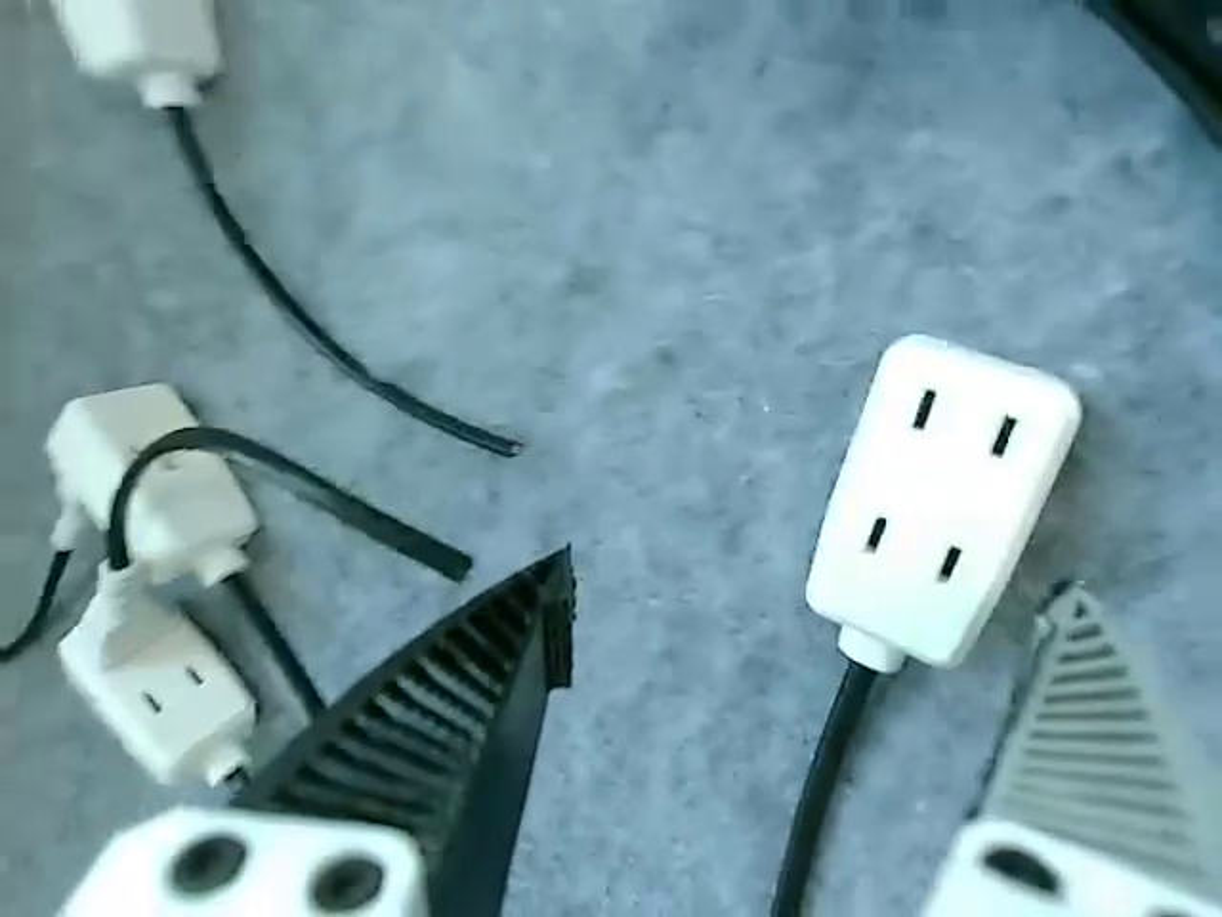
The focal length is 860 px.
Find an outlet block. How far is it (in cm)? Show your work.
Position in the image: (940, 501)
Opposite edges: (882, 647), (993, 358)
Size in pixels = sqrt((993 - 882)^2 + (647 - 358)^2) = 310 px
Physical size: about 5.1 cm
Depth = focal length * physical size / size in pixels = 860 * 5.1 / 310 = 14.1 cm
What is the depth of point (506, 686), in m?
0.102
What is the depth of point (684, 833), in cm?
18.8
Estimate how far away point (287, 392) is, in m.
0.218
